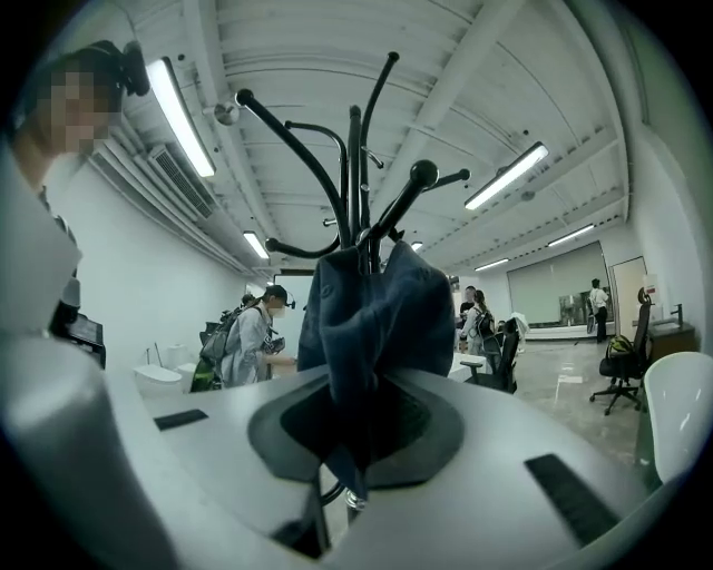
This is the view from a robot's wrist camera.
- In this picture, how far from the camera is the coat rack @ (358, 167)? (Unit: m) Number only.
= 0.234
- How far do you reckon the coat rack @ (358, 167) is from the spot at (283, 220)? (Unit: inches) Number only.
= 121.0
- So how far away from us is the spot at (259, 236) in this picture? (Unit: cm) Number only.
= 318.7
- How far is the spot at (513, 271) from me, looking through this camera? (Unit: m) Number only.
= 4.196
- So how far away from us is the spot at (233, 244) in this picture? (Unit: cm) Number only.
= 344.0
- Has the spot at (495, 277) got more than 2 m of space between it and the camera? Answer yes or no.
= Yes
